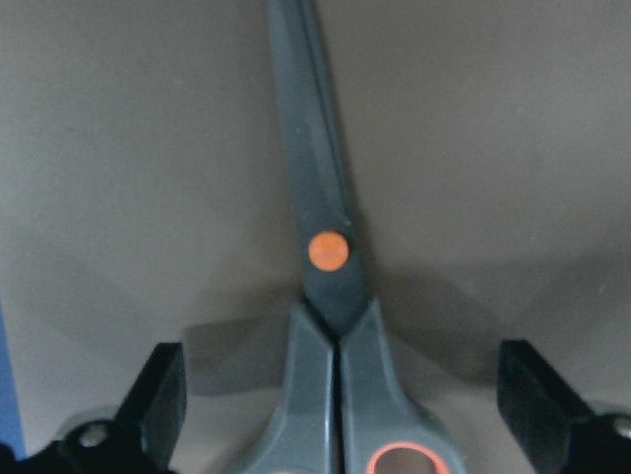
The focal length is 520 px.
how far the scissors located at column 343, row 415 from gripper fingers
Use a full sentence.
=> The straight-line distance between the gripper tips and the scissors located at column 343, row 415 is 2.2 cm.
